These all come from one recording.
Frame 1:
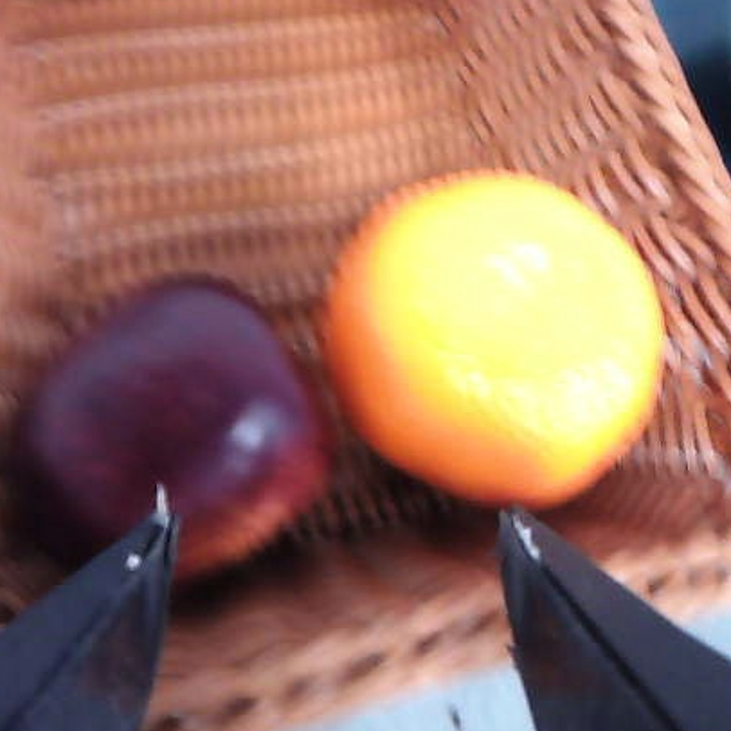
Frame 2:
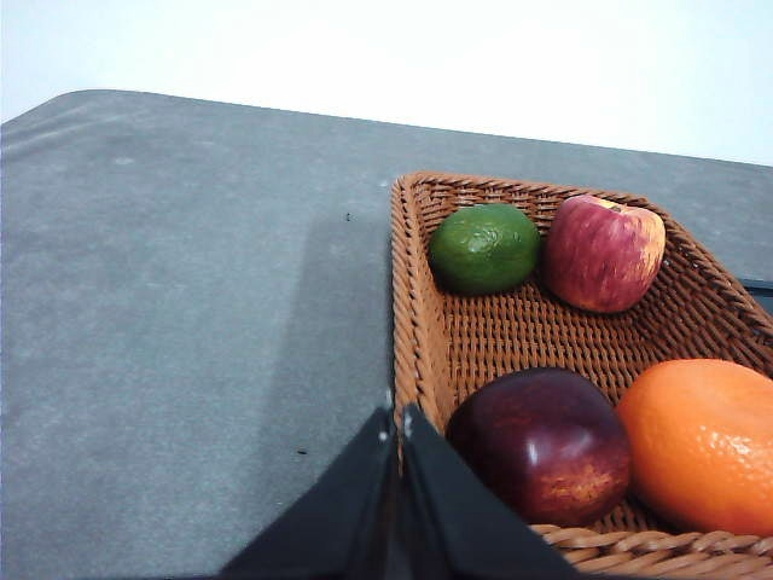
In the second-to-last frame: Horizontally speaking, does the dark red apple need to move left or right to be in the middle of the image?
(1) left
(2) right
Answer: 2
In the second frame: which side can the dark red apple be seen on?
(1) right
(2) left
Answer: 1
